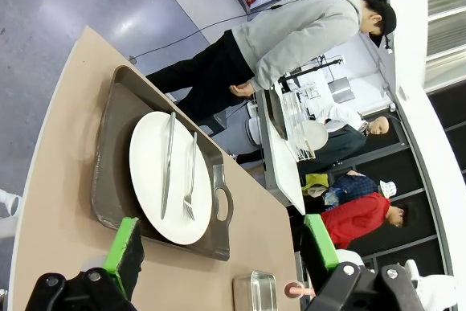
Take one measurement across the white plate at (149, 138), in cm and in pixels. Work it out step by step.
True size: about 25.1 cm
Edge pixels: (148, 113), (191, 243)
Apparent size = sqrt((191 - 148)^2 + (243 - 113)^2) = 137 px
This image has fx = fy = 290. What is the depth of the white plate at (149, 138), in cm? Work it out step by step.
Distance from the camera = focal length * true size / apparent size = 290 * 25.1 / 137 = 53.1 cm
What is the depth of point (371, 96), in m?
4.174
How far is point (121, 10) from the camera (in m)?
2.012
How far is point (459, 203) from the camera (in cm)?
292.3
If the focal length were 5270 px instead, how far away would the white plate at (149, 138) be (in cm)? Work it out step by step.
Distance from the camera = focal length * true size / apparent size = 5270 * 25.1 / 137 = 965.5 cm
